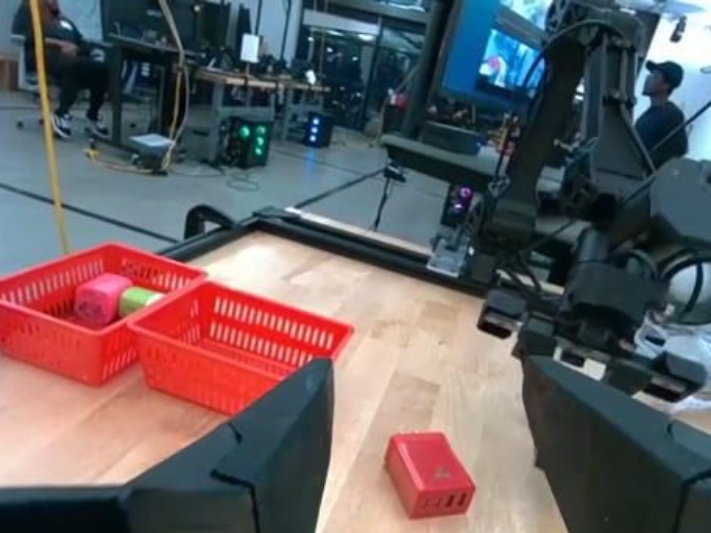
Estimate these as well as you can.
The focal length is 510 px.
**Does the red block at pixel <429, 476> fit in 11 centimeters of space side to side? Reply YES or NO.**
YES.

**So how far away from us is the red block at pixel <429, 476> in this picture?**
Approx. 34.2 centimeters.

